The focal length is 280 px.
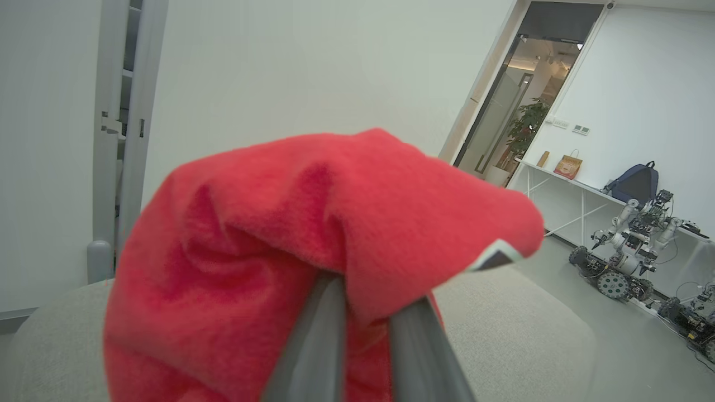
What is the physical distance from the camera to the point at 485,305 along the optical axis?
62.4cm

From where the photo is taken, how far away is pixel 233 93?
0.551m

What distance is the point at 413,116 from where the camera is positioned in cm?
89.1

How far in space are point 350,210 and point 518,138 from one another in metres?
4.541

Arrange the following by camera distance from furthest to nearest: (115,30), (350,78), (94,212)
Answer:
(350,78)
(94,212)
(115,30)

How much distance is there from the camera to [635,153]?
258.5 centimetres

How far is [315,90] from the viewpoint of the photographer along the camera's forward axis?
64.6 centimetres

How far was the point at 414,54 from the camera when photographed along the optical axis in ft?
2.493

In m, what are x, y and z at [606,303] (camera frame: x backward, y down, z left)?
(-1.932, 0.609, -1.823)

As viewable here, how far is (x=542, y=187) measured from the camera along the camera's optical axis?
3.188 m

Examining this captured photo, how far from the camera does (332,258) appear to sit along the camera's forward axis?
7.5 centimetres

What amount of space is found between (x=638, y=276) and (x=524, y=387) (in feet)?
8.443

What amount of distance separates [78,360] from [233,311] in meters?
0.326

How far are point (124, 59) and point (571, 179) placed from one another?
369.4 cm

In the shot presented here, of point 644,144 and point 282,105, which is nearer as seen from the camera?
point 282,105

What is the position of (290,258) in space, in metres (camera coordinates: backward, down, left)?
(-0.083, 0.011, 0.021)

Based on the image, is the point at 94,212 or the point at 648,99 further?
the point at 648,99

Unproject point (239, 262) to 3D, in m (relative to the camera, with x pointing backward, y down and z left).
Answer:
(-0.084, 0.013, 0.037)

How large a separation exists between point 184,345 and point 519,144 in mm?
4552

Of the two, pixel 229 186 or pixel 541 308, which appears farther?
pixel 541 308

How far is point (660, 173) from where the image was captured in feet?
7.924

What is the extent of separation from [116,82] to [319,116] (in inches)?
15.81

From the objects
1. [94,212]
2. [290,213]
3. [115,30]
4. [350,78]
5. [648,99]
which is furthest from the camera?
[648,99]
